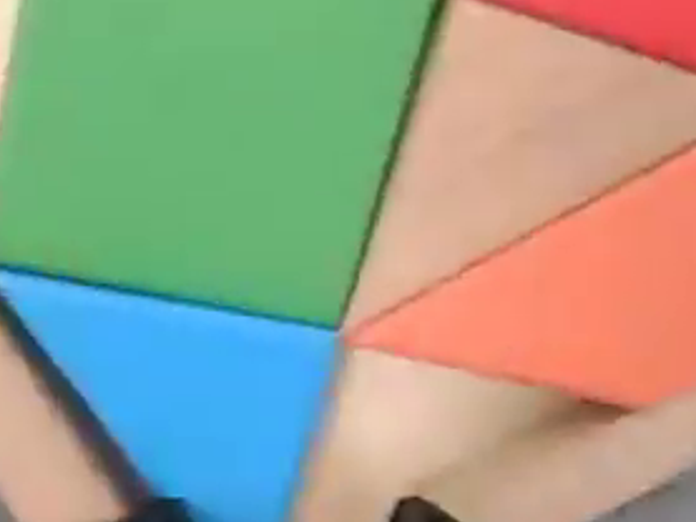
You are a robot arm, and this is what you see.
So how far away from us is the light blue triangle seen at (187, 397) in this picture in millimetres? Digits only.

117

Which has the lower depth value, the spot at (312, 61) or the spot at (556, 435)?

spot at (312, 61)

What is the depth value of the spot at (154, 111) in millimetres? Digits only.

108

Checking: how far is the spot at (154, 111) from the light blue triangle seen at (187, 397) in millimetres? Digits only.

30

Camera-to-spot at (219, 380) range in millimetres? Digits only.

118

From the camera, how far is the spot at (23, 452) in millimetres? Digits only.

114

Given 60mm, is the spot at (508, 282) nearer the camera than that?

no

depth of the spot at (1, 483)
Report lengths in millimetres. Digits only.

115

